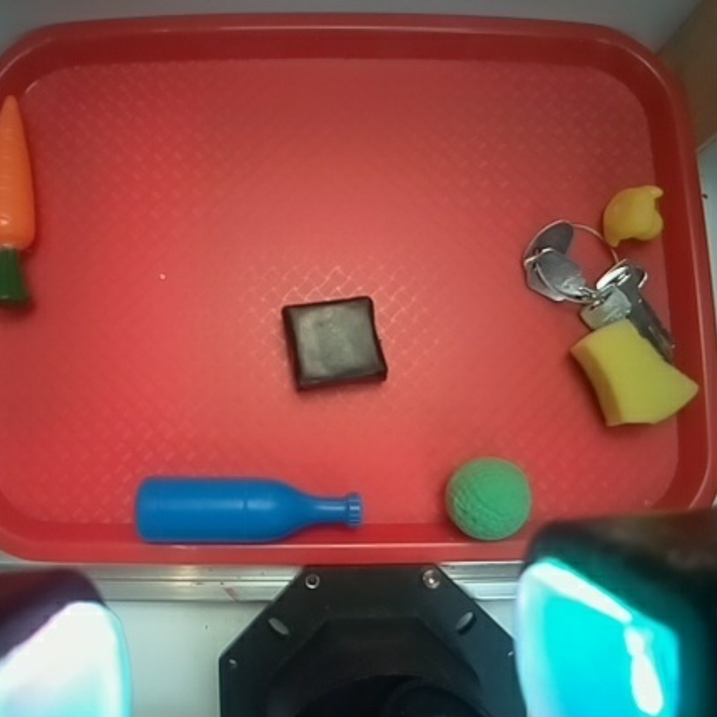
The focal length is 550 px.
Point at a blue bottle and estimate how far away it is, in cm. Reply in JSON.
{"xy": [244, 510], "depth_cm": 26.5}
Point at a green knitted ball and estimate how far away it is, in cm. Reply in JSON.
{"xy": [488, 497], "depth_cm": 26.9}
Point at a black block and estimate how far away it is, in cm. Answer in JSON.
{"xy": [333, 341], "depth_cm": 28.4}
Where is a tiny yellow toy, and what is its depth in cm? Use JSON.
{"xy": [632, 214], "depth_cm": 29.1}
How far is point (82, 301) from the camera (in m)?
0.29
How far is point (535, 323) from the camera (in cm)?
30.0
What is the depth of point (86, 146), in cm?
30.0
